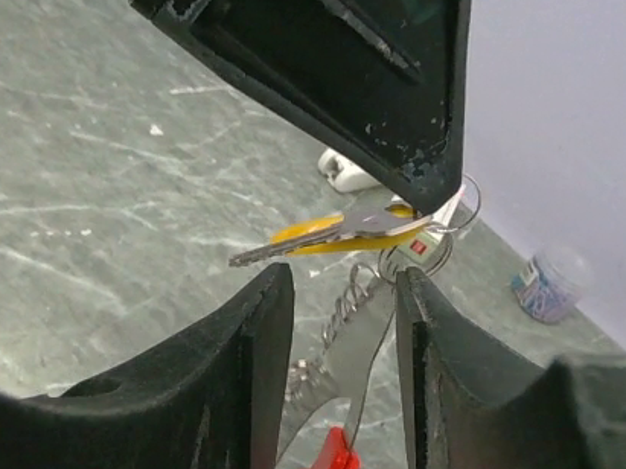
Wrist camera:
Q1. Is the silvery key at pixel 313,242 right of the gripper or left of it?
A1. Left

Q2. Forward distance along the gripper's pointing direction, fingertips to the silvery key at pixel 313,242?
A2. Roughly 1.4 cm

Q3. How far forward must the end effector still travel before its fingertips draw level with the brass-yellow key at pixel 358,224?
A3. Roughly 1.5 cm

